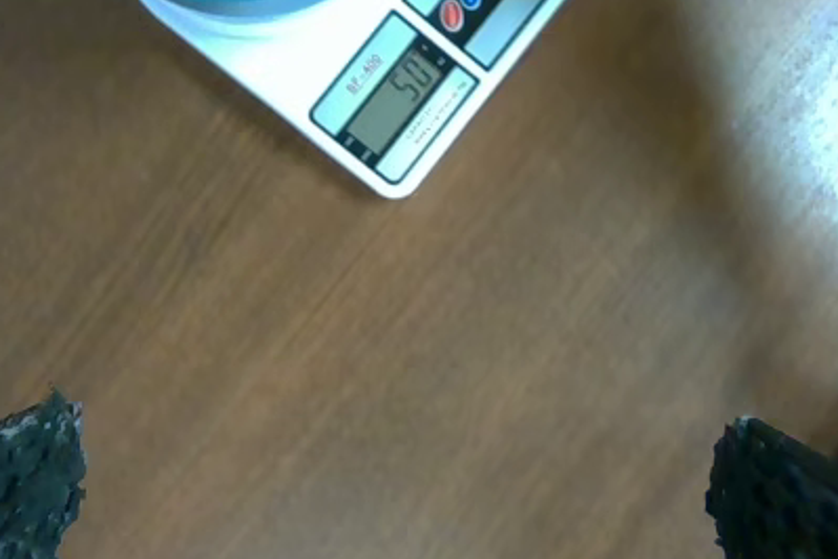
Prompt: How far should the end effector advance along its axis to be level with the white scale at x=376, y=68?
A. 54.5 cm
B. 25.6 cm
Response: B

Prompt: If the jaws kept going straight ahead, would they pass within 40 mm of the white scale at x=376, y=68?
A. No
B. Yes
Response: B

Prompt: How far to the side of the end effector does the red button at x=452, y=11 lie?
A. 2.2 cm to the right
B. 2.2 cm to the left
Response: A

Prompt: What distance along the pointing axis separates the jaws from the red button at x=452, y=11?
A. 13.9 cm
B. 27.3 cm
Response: B

